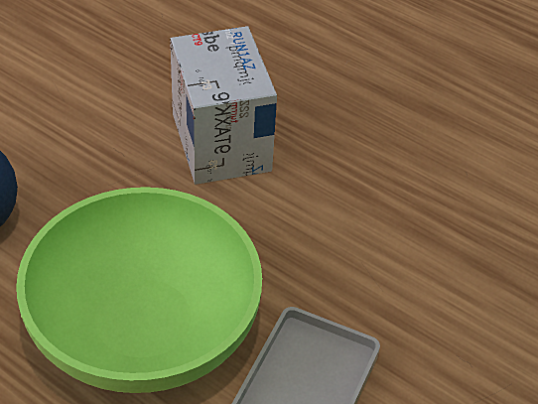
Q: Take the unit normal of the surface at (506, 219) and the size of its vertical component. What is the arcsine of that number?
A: 90 degrees
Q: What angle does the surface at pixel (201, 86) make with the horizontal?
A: 0 degrees
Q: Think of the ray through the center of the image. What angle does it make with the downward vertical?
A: 43 degrees
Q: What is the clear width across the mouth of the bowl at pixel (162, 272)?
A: 13 centimeters
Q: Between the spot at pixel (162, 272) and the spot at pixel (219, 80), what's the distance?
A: 13 centimeters
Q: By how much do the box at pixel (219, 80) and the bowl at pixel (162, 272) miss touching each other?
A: 5 centimeters
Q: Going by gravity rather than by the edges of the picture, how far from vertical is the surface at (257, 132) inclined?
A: 0 degrees
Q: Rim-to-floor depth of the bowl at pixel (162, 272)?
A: 4 centimeters
